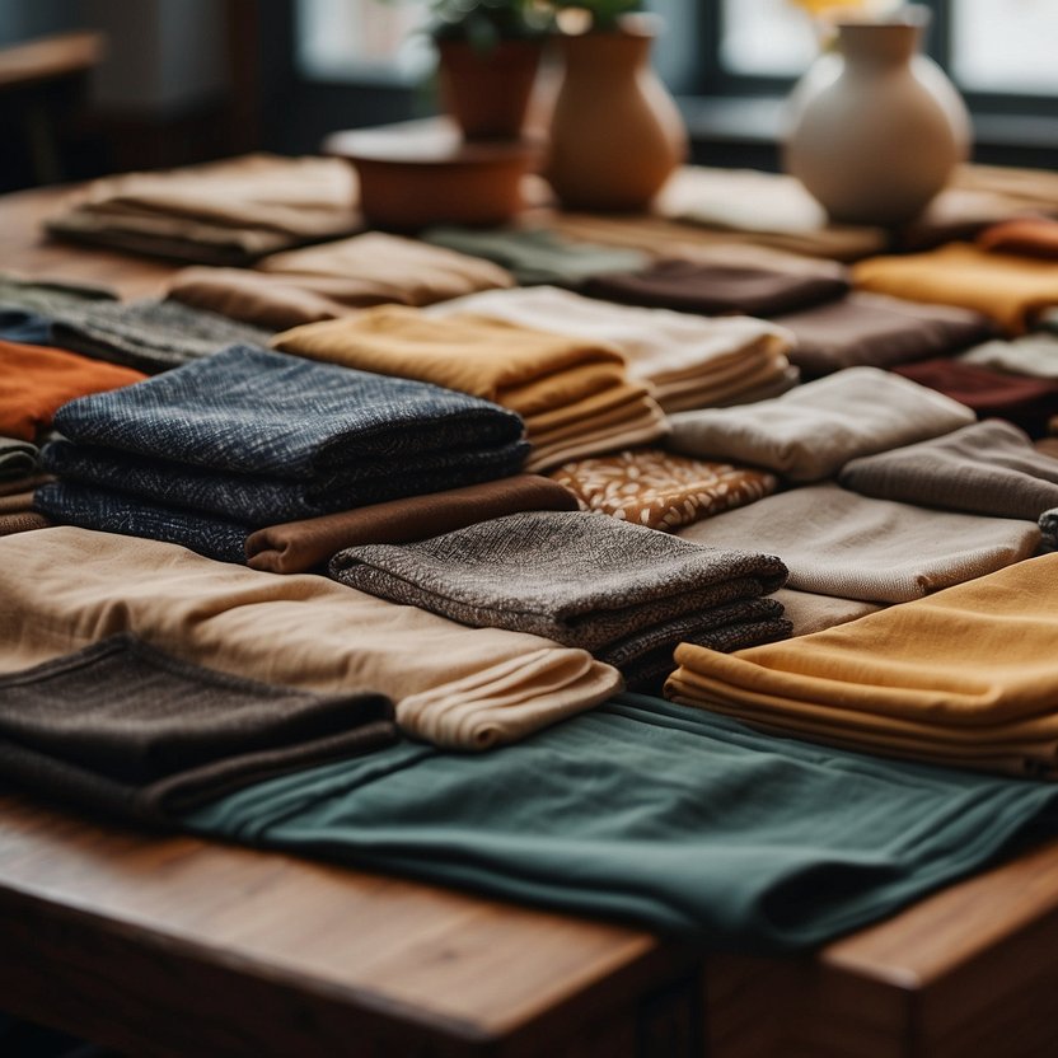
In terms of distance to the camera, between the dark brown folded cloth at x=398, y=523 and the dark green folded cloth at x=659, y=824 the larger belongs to the dark brown folded cloth.
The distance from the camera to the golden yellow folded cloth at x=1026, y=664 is 1417 mm.
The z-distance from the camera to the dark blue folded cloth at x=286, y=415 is 1638 mm.
